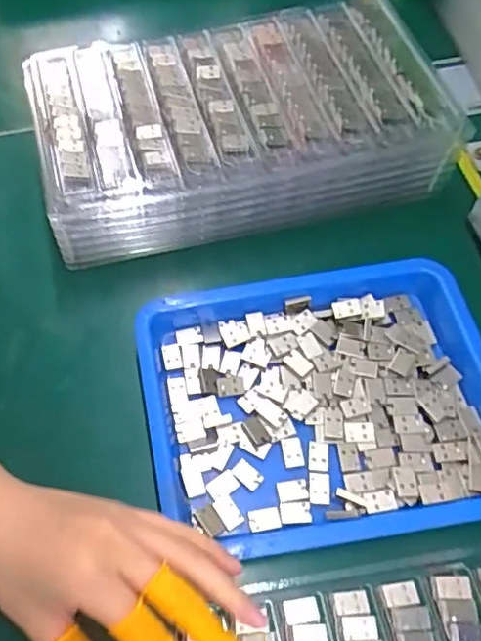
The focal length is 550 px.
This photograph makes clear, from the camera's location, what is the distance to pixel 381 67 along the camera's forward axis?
45.2cm

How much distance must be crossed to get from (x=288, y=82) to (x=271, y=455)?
0.912 feet

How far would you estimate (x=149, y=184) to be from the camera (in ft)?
1.27

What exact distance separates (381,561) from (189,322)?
0.636ft

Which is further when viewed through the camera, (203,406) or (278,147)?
(278,147)

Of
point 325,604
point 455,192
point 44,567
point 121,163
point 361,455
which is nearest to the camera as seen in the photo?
point 44,567

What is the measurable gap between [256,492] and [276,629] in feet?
0.25

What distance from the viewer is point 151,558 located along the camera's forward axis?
0.834ft

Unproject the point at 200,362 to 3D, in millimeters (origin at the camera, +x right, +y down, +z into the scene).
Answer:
(-28, 29, 374)

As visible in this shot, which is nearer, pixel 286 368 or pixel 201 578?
pixel 201 578

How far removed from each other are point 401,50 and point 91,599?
17.07 inches

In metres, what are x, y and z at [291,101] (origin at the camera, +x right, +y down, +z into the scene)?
(0.034, -0.159, 0.429)

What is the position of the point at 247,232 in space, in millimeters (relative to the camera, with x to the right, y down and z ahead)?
(3, -66, 433)

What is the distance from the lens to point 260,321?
15.33 inches

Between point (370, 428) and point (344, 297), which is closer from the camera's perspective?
point (370, 428)

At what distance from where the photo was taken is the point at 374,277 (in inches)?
15.77

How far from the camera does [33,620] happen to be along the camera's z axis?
9.49 inches

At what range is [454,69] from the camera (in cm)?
53.5

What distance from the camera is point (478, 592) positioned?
315 millimetres

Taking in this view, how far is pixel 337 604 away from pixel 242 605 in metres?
0.07

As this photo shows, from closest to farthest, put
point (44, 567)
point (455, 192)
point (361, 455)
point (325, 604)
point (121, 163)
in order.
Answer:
point (44, 567) → point (325, 604) → point (361, 455) → point (121, 163) → point (455, 192)

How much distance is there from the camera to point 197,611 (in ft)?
0.82

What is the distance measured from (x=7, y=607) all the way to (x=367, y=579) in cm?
19.7
